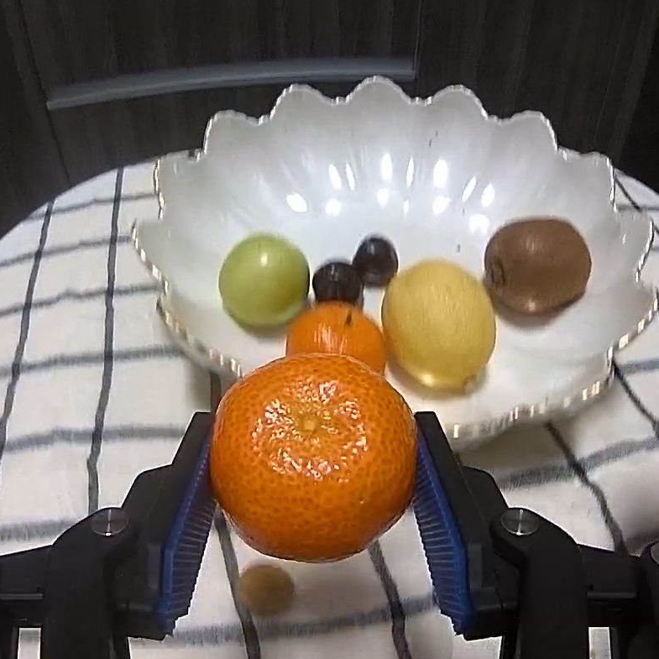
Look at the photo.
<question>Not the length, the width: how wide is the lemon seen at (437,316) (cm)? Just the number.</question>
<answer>5.4</answer>
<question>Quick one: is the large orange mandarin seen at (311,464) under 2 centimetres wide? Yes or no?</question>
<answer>no</answer>
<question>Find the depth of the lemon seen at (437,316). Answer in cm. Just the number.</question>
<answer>22.9</answer>
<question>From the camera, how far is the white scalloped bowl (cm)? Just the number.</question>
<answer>36.5</answer>
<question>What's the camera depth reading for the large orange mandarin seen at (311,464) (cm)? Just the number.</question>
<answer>9.0</answer>
